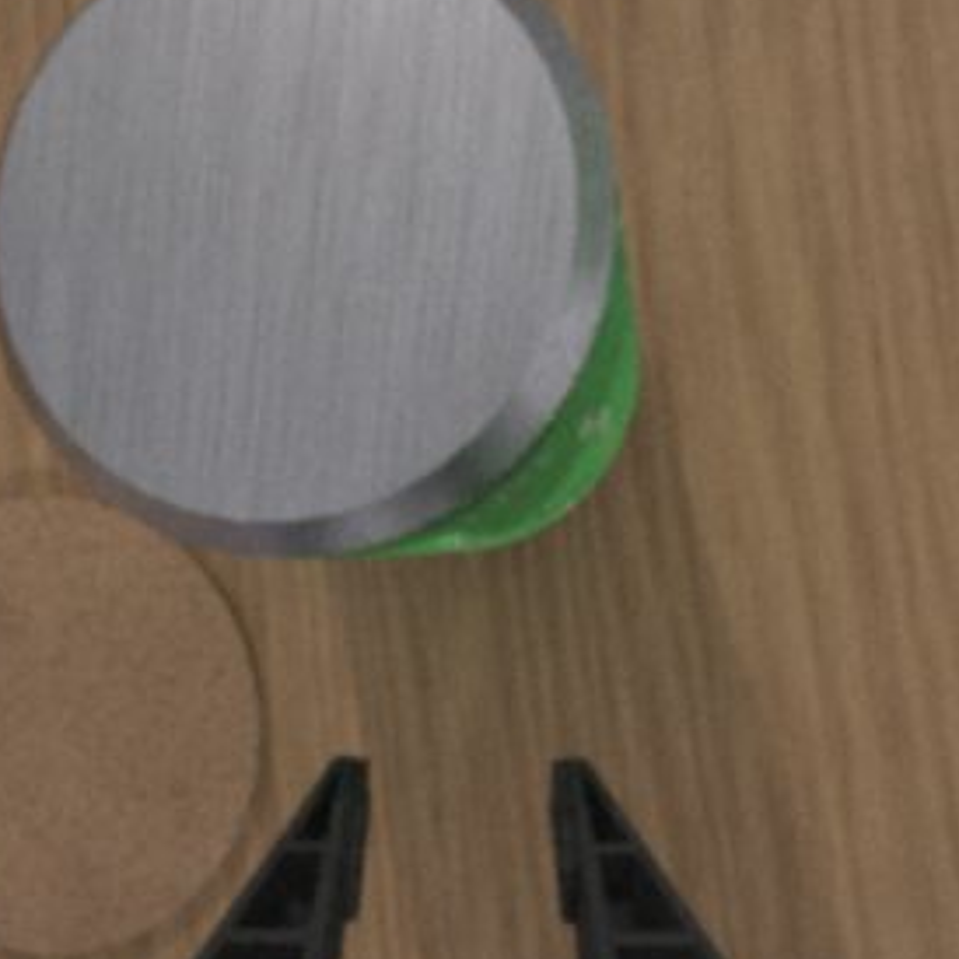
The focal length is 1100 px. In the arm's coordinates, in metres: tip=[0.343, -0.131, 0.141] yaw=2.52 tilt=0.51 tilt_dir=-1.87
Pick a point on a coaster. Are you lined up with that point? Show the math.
Coaster: at (54, 726)
Where the gripper would land: (522, 709)
Offset right in the picture ≈ -0.101 m
Offset up in the picture ≈ -0.006 m
Picture right, in the arm's axes = (cos(yaw), sin(yaw)) = (cos(2.52), sin(2.52)) = (-0.813, 0.582)
Picture up, in the arm's axes = (-sin(yaw), cos(yaw)) = (-0.582, -0.813)
Move = offset right × picture right + offset up × picture up = -0.101 × (-0.813, 0.582) + (-0.006) × (-0.582, -0.813) = (0.086, -0.054) m
Target = tip + move = (0.343, -0.131) + (0.086, -0.054) = (0.429, -0.185) m
Length of the move = √(0.086² + (-0.054)²) = 0.102 m
Lined up (within 0.02 m)? 0.102 ≥ 0.02, so no
